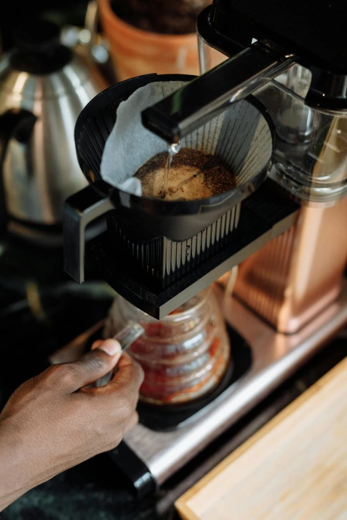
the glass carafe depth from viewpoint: 81.6 cm
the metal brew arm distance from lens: 62.8 cm
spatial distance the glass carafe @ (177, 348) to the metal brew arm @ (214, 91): 26.6 cm
